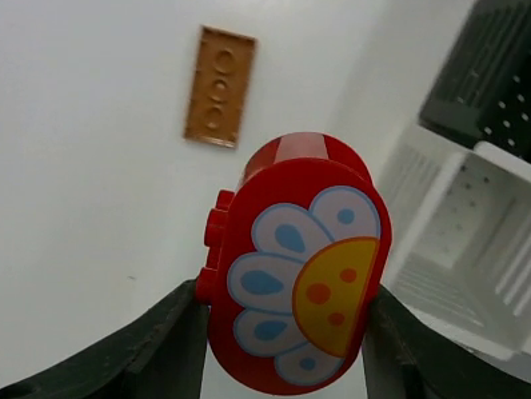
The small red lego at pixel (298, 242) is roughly 4.5 centimeters across.
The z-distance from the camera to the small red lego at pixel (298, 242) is 12.7 centimeters.
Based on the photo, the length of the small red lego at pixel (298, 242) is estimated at 7.1 centimeters.
